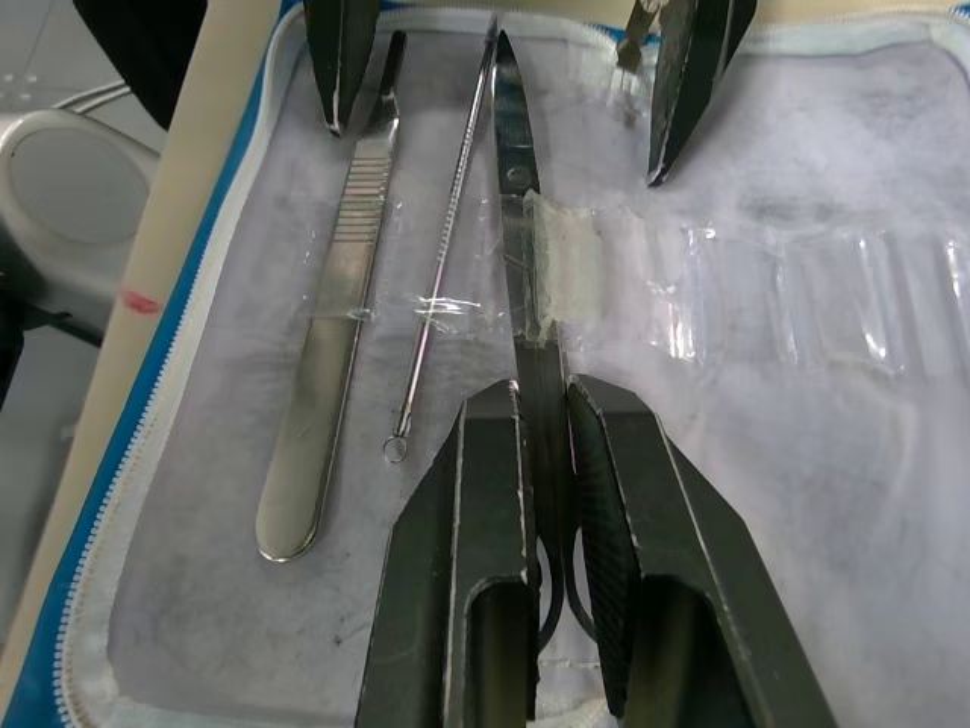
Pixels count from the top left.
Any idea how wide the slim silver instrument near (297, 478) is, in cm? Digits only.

1.0

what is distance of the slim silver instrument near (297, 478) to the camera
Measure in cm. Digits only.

10.8

